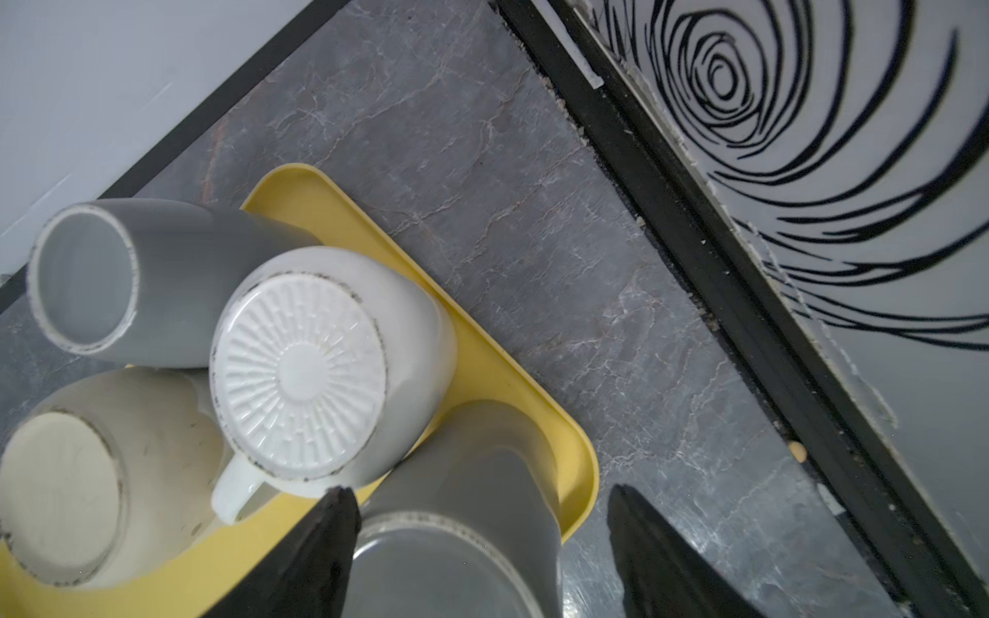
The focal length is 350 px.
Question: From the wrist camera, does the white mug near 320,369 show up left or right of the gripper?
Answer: left

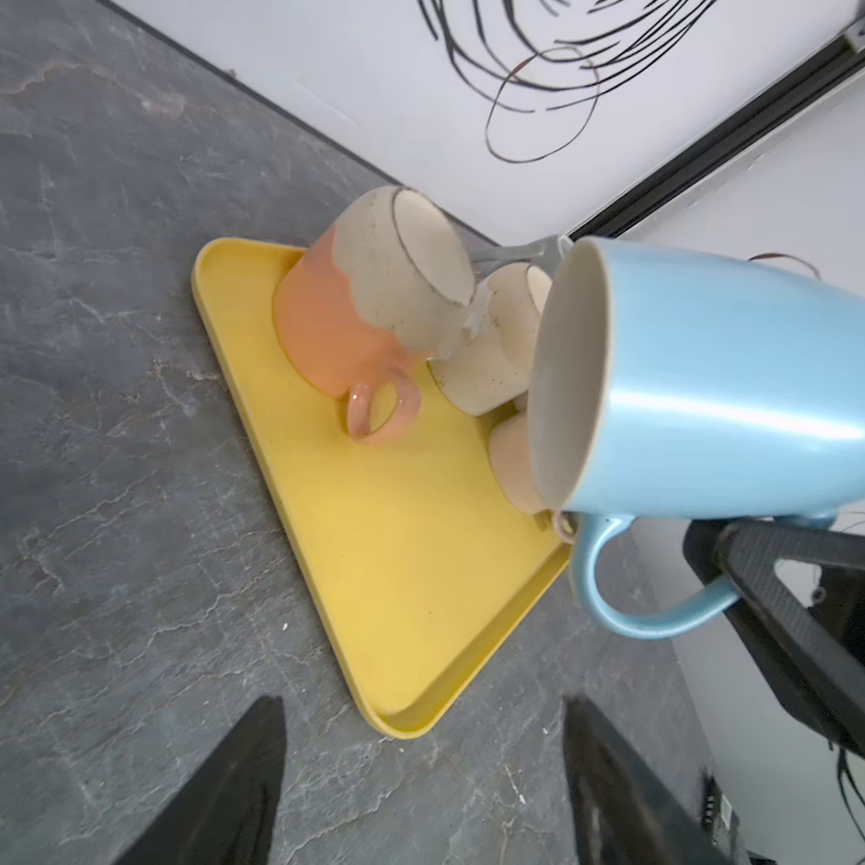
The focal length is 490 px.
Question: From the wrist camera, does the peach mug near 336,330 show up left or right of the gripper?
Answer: left

